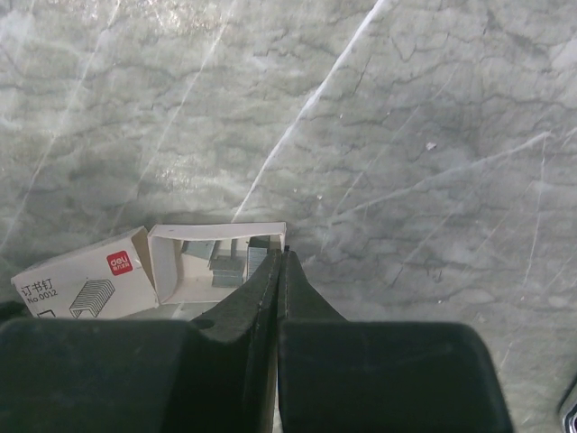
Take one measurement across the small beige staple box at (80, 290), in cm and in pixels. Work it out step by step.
Actual size ~ 5.0 cm
Endpoints: (29, 308), (150, 266)
Apparent size = sqrt((150 - 29)**2 + (308 - 266)**2) = 128 px
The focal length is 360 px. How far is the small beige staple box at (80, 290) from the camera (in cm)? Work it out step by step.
Distance = focal length * actual size / apparent size = 360 * 5.0 / 128 = 14.1 cm
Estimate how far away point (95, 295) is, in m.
0.14
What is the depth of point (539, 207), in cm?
14.9
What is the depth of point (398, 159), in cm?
14.2
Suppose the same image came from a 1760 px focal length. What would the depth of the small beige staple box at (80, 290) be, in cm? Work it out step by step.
Distance = focal length * actual size / apparent size = 1760 * 5.0 / 128 = 68.8 cm
